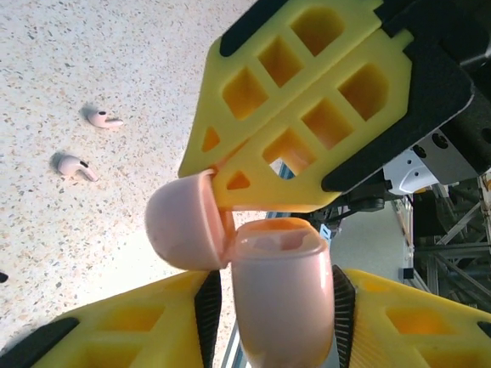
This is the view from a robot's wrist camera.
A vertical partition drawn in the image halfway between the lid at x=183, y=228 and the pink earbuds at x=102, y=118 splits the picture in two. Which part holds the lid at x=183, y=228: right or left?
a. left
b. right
b
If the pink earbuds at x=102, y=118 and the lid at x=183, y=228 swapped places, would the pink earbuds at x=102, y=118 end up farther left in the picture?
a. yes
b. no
b
